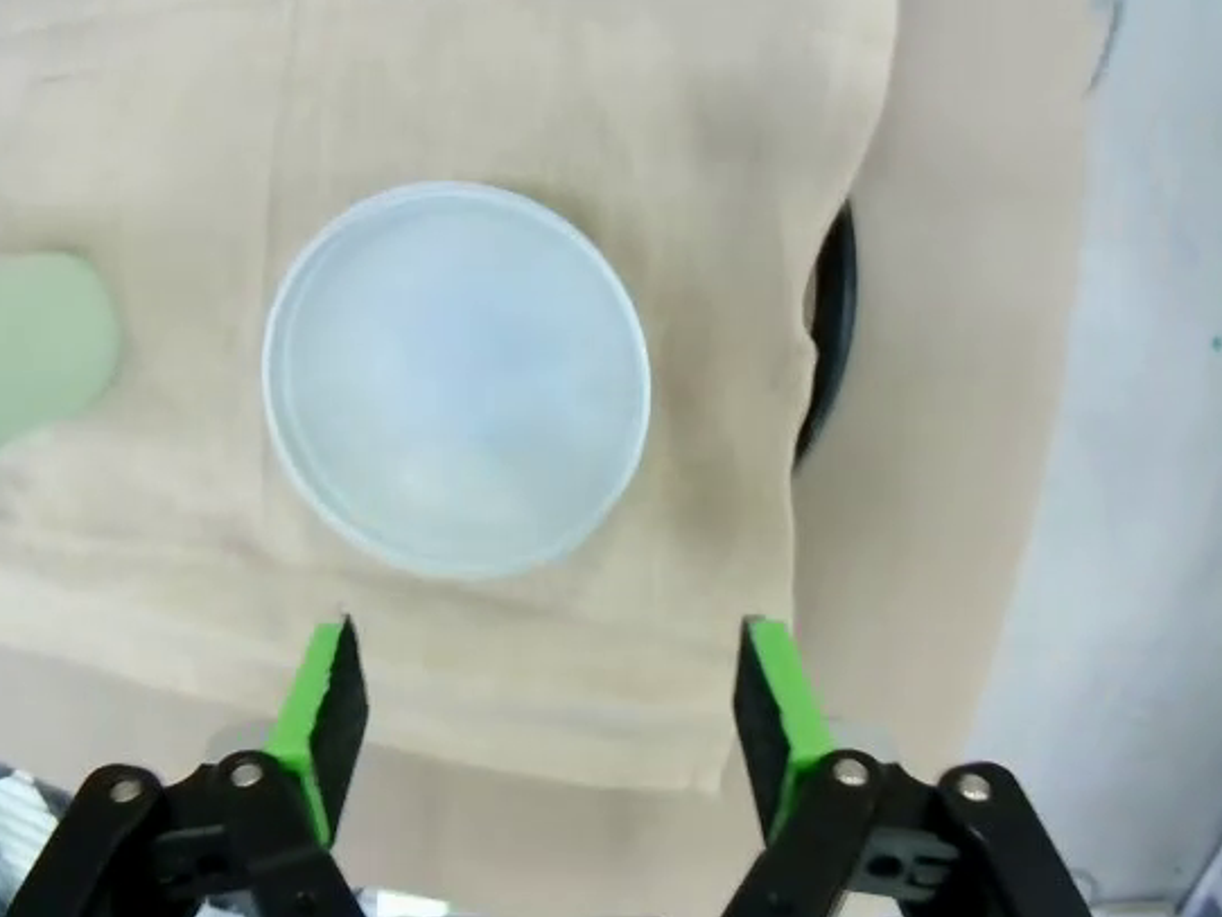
Input: Direction check: does moving the mats to the white bowl @ (x=459, y=378) mean going left or right in the image?
Output: left
Input: Hey, can you tell me if the white bowl @ (x=459, y=378) is wider than 7.3 inches? Reply YES or NO.
Output: NO.
